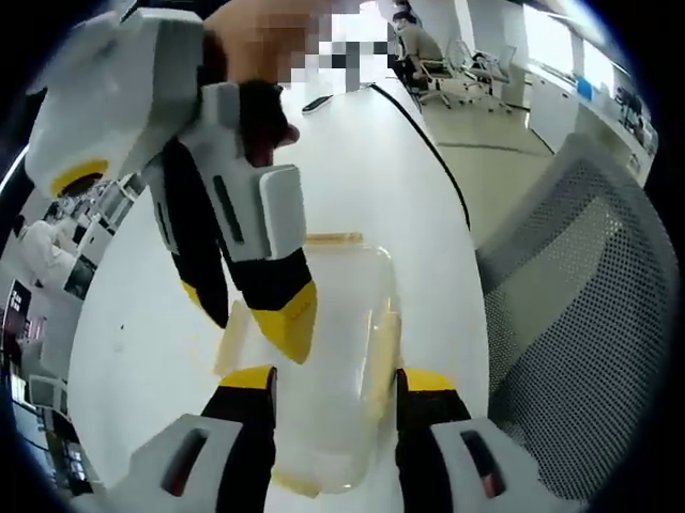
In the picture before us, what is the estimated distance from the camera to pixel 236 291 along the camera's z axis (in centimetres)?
26.2

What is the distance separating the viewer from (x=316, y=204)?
30.9cm

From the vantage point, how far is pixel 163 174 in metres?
0.085

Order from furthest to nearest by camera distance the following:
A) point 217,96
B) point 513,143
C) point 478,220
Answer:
point 513,143, point 478,220, point 217,96

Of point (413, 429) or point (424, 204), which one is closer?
point (413, 429)

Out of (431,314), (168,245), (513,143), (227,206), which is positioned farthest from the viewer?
(513,143)

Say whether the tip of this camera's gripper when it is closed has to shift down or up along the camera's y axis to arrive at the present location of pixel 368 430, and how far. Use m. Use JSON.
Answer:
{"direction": "down", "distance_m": 0.088}

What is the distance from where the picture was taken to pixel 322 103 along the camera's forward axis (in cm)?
57.0

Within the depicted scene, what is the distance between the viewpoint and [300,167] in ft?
1.237

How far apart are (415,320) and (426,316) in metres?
0.011

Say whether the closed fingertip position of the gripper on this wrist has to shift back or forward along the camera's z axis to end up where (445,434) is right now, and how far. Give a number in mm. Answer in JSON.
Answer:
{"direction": "back", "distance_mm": 76}

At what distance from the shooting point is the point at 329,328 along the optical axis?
21.1 centimetres

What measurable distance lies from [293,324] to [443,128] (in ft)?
8.007

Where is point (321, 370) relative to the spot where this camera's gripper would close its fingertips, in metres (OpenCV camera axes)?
(-0.013, 0.045, 0.066)

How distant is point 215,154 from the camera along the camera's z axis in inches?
2.52

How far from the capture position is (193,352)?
0.758 ft

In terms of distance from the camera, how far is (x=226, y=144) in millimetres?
61

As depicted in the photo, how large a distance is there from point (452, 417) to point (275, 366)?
0.182 m

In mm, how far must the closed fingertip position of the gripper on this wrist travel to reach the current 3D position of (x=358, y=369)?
75

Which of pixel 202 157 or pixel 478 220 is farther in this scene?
pixel 478 220

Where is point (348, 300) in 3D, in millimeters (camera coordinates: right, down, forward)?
(9, 35, 221)

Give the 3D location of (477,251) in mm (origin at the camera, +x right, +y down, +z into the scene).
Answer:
(151, -15, 214)

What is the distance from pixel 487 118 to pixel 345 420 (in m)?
3.060

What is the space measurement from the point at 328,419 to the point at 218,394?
0.436 ft

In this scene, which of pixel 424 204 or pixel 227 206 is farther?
pixel 424 204

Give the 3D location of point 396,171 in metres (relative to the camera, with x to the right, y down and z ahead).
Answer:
(0.085, -0.139, 0.309)

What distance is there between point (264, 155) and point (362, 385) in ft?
0.599
